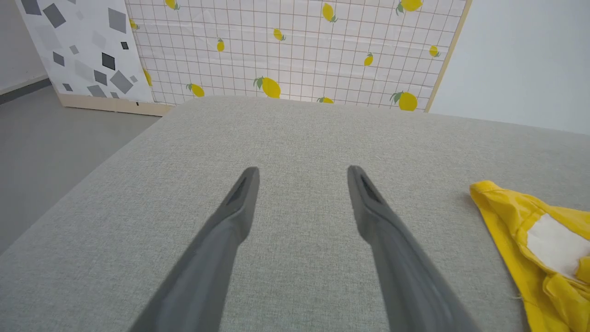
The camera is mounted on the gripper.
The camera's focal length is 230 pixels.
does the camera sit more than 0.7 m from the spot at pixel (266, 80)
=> yep
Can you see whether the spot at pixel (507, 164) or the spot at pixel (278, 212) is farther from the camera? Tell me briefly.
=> Probably the spot at pixel (507, 164).
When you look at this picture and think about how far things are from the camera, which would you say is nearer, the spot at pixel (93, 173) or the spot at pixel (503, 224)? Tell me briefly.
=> The spot at pixel (503, 224), it seems.
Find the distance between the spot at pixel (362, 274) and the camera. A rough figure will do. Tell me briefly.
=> 0.18 m from the camera.
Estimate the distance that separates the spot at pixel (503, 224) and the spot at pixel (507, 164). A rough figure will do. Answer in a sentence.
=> They're about 0.14 m apart.
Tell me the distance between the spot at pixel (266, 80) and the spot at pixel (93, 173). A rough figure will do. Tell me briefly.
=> 0.76 m or so.
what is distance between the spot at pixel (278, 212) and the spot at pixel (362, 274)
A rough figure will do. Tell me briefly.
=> Roughly 0.09 m in a straight line.
